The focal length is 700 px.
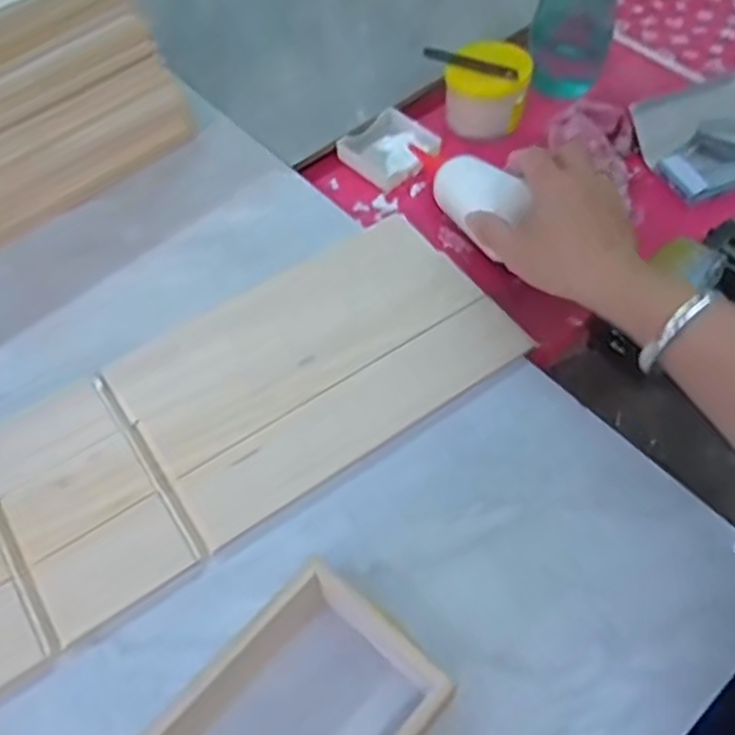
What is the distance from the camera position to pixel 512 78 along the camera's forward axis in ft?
2.087

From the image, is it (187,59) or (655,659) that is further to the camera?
(187,59)

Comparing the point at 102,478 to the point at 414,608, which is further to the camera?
the point at 102,478

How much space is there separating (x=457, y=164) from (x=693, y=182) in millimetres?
207

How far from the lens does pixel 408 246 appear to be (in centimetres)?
58.3

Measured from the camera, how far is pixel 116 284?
58.3cm

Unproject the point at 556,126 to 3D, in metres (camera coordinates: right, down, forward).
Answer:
(0.176, -0.224, 0.651)

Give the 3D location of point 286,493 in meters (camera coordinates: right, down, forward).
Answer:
(-0.054, 0.083, 0.463)

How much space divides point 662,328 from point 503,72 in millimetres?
336

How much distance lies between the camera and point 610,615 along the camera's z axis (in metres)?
0.418

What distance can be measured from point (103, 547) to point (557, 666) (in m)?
0.287

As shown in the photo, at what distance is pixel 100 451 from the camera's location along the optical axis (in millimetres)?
482

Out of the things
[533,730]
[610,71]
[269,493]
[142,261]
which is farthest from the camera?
[610,71]

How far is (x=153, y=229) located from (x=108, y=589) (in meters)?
0.308

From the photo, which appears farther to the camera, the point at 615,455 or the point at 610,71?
the point at 610,71

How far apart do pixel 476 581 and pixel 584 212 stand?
0.811 feet

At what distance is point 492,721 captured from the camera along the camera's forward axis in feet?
1.290

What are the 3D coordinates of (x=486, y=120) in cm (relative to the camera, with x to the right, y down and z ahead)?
(11.3, -23.5, 66.8)

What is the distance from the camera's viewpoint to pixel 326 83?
2.389ft

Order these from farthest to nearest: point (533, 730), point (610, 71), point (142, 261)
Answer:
point (610, 71), point (142, 261), point (533, 730)

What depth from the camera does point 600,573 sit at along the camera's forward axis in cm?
43.2

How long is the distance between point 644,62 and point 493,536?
0.564 meters

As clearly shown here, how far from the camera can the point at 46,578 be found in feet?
1.435
